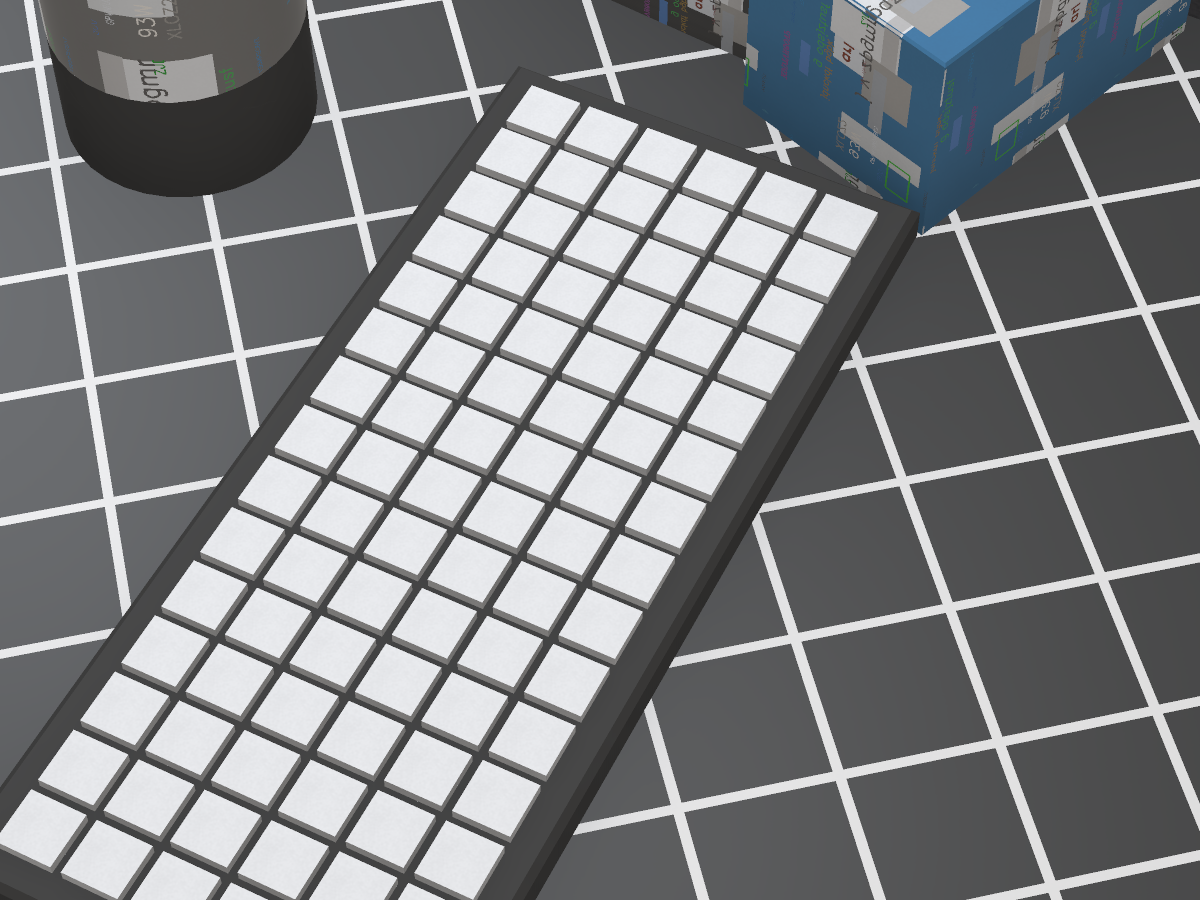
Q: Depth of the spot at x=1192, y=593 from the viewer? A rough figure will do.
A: 75 cm
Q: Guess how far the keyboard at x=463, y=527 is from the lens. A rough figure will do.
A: 74 cm
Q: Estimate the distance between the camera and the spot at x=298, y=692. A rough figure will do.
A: 71 cm
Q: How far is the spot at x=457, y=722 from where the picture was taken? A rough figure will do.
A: 71 cm
